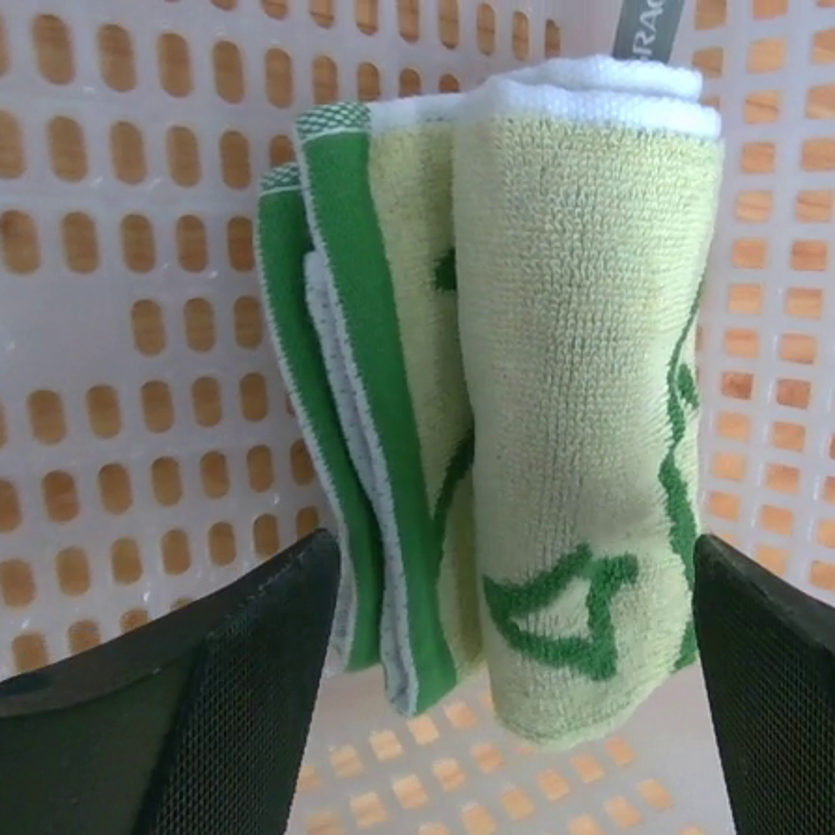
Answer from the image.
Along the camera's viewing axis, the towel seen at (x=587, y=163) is 124 millimetres out.
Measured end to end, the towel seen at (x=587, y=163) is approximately 134 millimetres.
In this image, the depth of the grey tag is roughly 149 millimetres.
